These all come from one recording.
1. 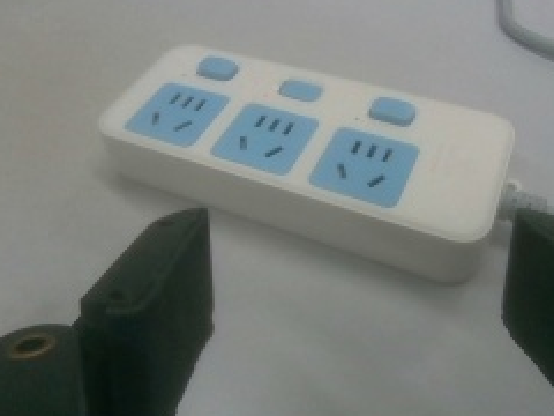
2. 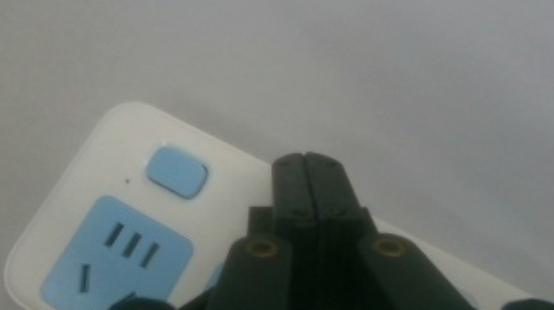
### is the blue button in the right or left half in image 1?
right

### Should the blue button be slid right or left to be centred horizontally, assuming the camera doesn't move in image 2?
right

